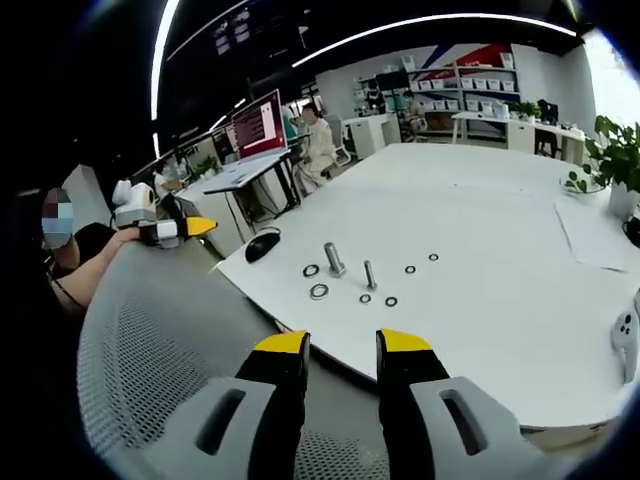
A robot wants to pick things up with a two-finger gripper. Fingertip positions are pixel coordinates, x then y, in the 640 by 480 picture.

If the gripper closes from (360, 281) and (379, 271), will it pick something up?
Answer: Yes

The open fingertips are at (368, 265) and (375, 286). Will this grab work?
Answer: Yes

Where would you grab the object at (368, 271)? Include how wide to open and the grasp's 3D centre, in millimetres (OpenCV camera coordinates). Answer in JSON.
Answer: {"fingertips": [[354, 276], [384, 274]], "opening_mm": 49, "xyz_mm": [58, 60, 330]}

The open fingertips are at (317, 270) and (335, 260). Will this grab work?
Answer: No

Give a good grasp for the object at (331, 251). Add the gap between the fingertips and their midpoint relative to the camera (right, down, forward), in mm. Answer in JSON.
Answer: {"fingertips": [[318, 259], [348, 256]], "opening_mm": 57, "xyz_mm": [1, 36, 380]}

